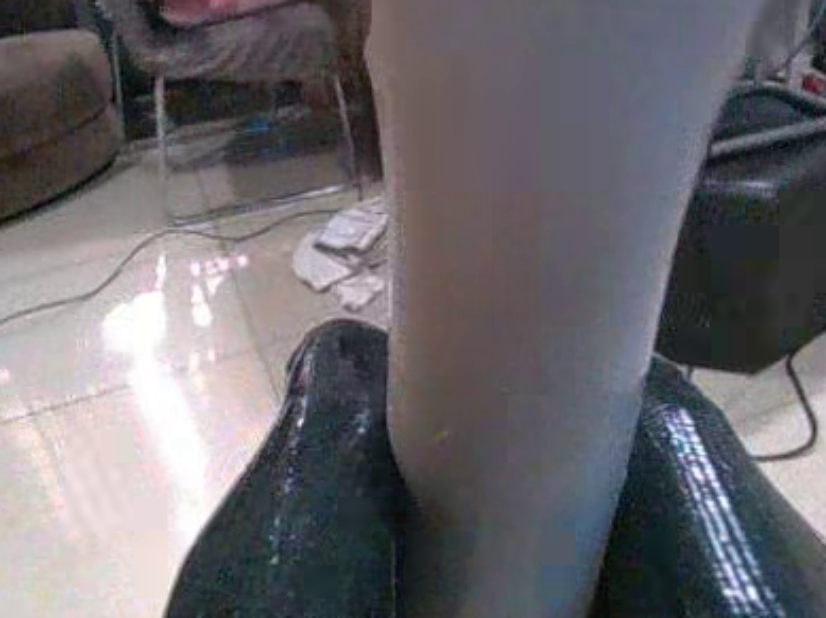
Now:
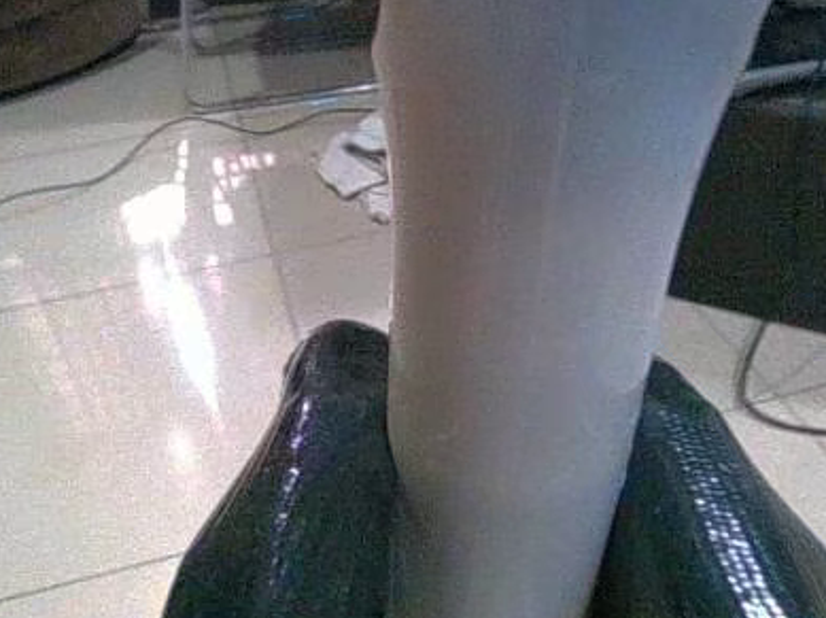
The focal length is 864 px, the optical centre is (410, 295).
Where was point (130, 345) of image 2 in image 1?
[134, 440]
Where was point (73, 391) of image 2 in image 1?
[86, 486]
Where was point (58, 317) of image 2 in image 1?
[63, 422]
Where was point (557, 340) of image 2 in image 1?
moved
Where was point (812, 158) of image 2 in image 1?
[712, 225]
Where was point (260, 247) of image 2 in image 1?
[240, 343]
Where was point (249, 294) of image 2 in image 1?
[238, 385]
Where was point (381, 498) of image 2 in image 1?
on the gripper
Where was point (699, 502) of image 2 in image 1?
on the gripper
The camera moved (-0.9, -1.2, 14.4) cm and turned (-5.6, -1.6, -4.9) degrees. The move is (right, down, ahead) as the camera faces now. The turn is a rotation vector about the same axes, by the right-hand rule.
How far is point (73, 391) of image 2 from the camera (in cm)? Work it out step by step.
Match in image 1: (86, 486)
Lens distortion: small
Corrected for the turn = (86, 486) rotated by (5.6, 1.6, 4.9) degrees = (107, 371)
Disparity in x = 107 - 73 = 34 px
Pixels from centre = 107 - 410 = -303 px
Depth = (focal length * move right - pixels from centre * move ahead) / disparity = (864 * (-0.9) - (-303) * 14.4) / 34 = (-777.6 - (-4363.2)) / 34 = 3585.6 / 34 = 105.5 cm
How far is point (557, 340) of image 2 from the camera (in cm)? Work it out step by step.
Match in image 1: it moved, so can't triangulate
Estimated depth: about 5.9 cm
